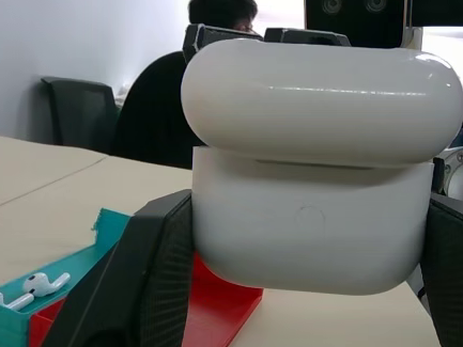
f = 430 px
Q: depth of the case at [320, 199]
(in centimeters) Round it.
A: I'd say 8 cm.
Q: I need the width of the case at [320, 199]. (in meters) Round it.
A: 0.05 m
